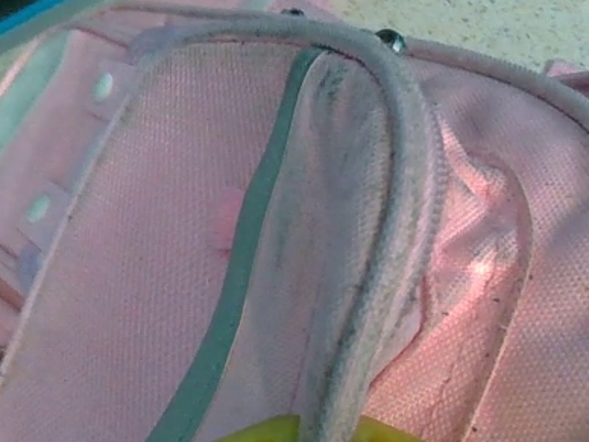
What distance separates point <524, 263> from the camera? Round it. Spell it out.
eleven centimetres
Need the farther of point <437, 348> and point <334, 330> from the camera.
point <437, 348>
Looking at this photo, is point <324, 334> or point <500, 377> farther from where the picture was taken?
point <500, 377>
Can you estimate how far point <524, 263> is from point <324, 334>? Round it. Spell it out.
five centimetres
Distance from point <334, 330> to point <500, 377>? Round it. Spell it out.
four centimetres
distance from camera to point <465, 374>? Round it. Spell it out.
ten centimetres
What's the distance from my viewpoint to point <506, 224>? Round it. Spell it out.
eleven centimetres
